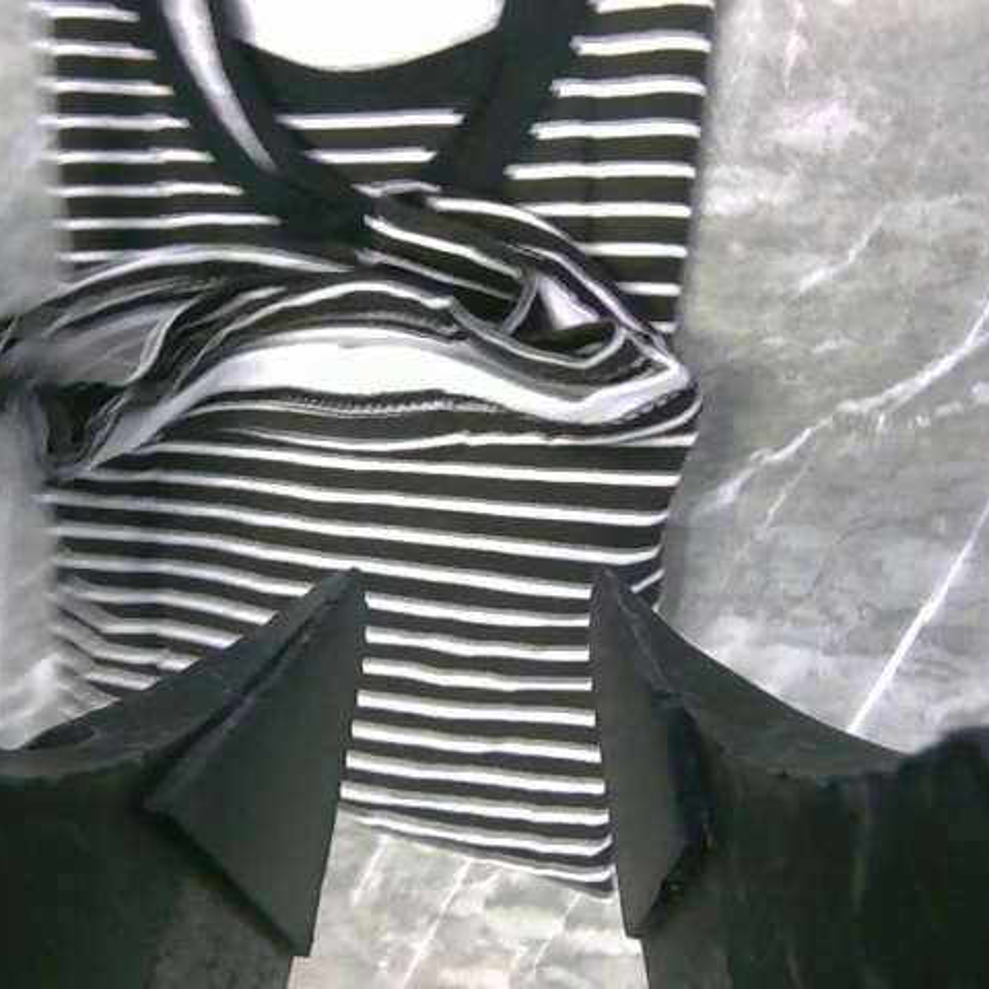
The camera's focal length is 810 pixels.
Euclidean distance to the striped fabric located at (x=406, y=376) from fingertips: 76 mm
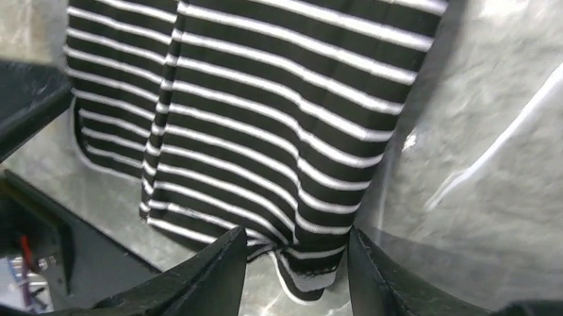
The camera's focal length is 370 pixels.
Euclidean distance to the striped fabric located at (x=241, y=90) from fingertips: 62 mm
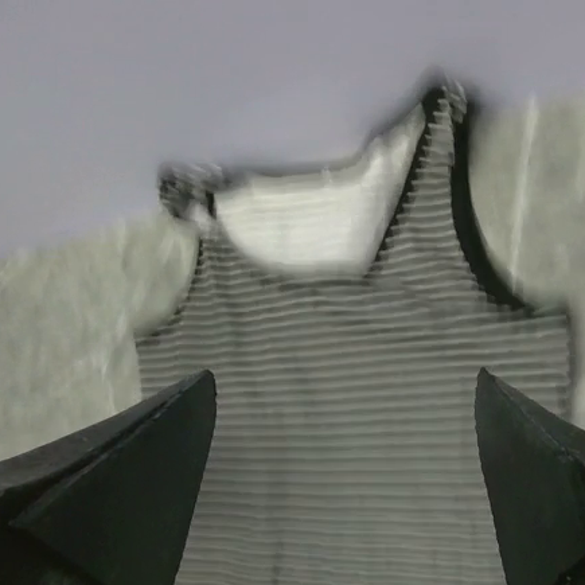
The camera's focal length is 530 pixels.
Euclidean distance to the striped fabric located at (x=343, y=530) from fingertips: 304 mm
